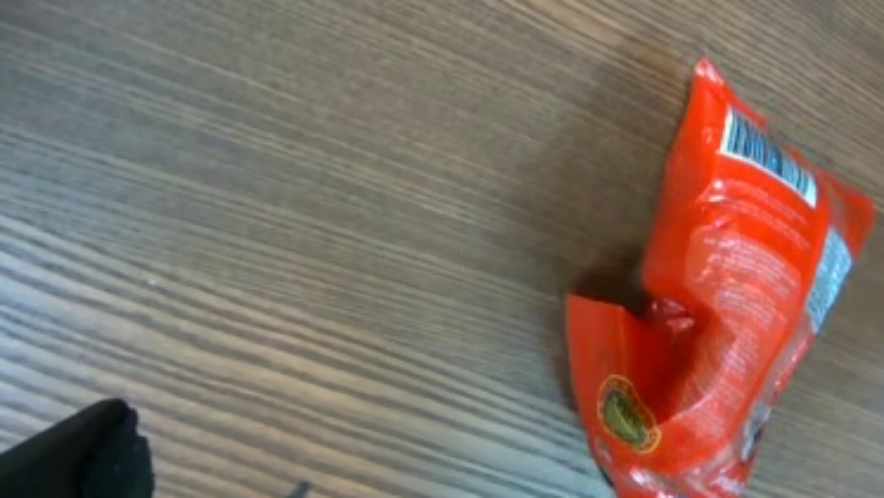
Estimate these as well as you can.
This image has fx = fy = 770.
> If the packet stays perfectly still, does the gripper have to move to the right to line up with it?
yes
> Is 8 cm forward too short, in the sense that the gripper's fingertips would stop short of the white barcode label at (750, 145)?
yes
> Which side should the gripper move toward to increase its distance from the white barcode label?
left
